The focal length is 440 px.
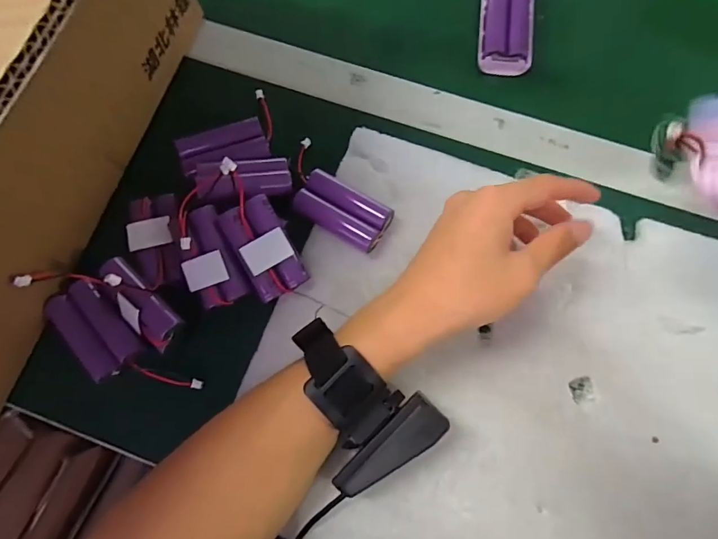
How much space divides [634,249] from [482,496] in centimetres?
20.4

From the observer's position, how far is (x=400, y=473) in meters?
0.274

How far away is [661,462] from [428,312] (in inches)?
7.37

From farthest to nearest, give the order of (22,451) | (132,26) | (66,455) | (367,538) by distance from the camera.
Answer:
(66,455)
(22,451)
(132,26)
(367,538)

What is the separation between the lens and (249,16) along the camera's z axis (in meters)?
0.407

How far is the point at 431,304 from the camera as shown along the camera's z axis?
0.791 ft

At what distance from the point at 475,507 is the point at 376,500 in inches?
2.36

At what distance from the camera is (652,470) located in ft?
0.905

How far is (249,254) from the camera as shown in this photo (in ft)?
0.941

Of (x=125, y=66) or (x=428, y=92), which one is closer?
(x=125, y=66)

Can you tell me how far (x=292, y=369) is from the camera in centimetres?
25.2

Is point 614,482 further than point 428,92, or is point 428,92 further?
point 428,92

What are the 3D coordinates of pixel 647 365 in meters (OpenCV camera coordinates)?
(0.193, 0.064, 0.292)

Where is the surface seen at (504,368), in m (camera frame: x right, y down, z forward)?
(0.096, 0.065, 0.287)

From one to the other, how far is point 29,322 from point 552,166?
0.395 meters

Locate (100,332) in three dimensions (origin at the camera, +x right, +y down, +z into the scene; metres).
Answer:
(-0.176, 0.043, 0.295)

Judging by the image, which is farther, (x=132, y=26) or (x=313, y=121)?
(x=313, y=121)

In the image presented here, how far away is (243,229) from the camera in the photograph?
28.9 centimetres

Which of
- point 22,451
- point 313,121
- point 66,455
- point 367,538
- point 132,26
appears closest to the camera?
point 367,538

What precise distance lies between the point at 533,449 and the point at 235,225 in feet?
0.790

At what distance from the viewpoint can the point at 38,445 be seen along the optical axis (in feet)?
1.785

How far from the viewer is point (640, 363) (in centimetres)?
29.3

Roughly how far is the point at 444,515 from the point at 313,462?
0.090m
